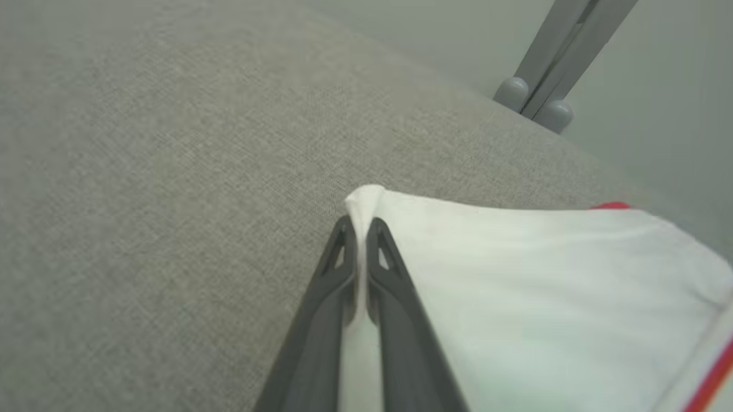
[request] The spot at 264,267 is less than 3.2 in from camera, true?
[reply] nope
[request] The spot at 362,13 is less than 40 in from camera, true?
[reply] yep
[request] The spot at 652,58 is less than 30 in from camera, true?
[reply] yep
